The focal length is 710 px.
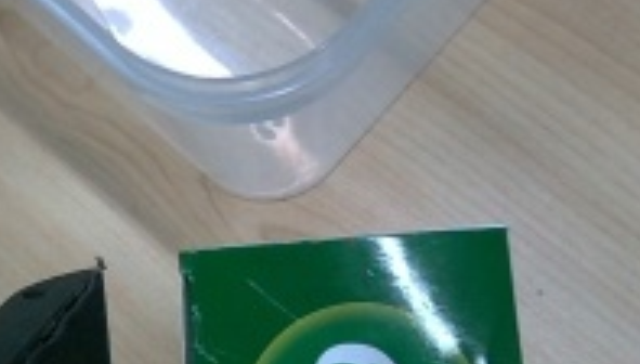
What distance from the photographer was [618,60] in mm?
253

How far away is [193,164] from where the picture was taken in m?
0.244

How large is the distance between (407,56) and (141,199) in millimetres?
101

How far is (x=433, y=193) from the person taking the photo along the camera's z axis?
240 millimetres

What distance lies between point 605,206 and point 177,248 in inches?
5.70

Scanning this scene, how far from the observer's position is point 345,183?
0.792 ft

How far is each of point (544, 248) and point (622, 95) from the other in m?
0.061

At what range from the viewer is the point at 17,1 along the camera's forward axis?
261 mm

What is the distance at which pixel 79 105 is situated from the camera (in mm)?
250

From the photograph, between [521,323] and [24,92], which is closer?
[521,323]

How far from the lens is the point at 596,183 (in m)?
0.240

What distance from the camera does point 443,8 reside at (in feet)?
0.797

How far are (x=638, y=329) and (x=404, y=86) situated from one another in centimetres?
11.2

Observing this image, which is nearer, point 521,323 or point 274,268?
point 274,268

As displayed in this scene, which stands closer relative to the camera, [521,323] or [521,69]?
[521,323]

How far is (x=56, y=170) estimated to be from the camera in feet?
0.800

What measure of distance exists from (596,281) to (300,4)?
0.458 feet

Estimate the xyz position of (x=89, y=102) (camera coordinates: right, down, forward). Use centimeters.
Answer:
(-8.1, -2.7, 25.0)

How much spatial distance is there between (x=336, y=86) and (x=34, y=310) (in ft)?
0.276

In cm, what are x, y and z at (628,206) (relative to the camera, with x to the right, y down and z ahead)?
(10.4, 0.9, 23.8)

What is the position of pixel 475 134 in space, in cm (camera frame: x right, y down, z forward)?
(5.3, -1.5, 24.6)

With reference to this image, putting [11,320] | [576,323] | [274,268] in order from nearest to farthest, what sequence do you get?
[11,320]
[274,268]
[576,323]

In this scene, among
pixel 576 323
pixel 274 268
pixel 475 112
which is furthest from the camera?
pixel 475 112
